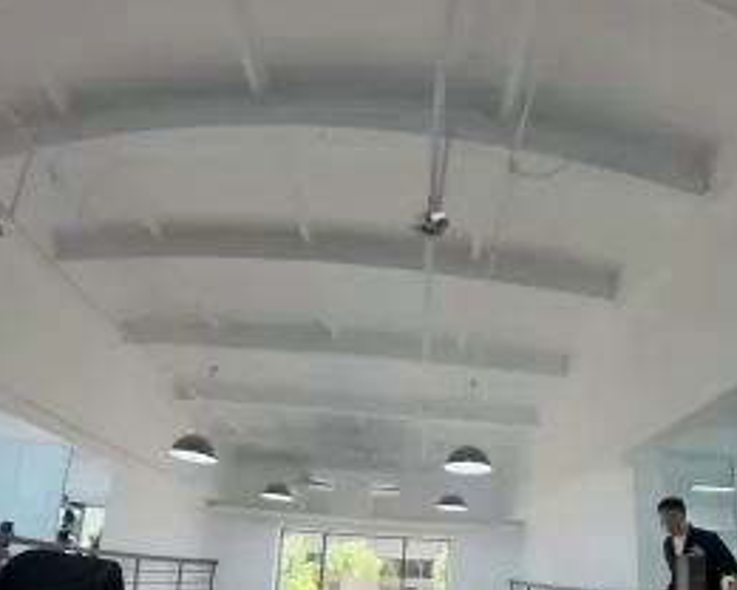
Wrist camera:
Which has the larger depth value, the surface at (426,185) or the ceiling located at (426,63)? The surface at (426,185)
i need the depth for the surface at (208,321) ~5.30 m
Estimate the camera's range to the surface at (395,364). ~5.13 m
